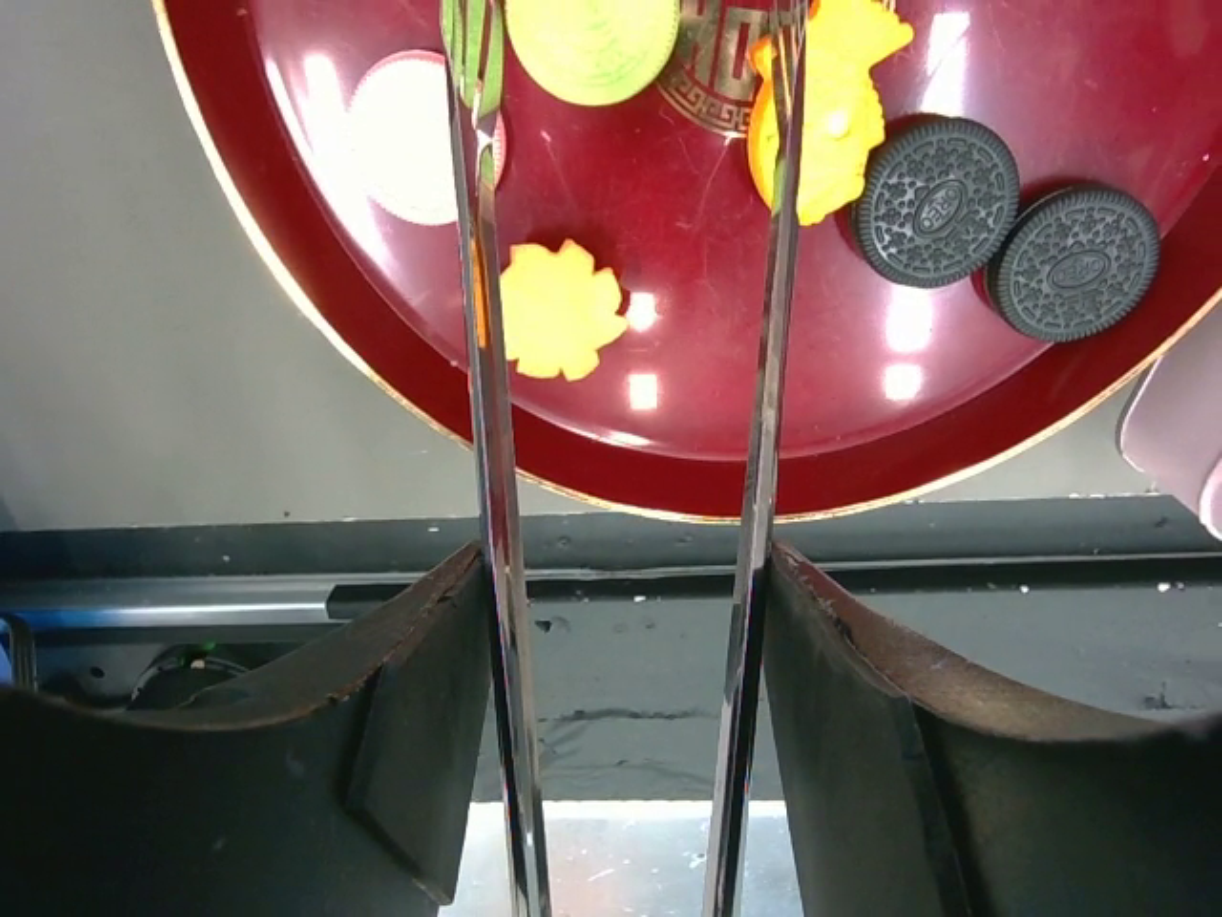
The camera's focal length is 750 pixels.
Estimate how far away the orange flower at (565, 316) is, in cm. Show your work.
Actual span: about 4.0 cm
Endpoints: (560, 247), (571, 381)
Apparent span = sqrt((571 - 560)^2 + (381 - 247)^2) = 134 px
Depth = focal length * actual span / apparent span = 750 * 4.0 / 134 = 22.4 cm
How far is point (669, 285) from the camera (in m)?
0.234
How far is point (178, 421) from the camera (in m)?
0.264
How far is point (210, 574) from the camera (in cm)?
31.3
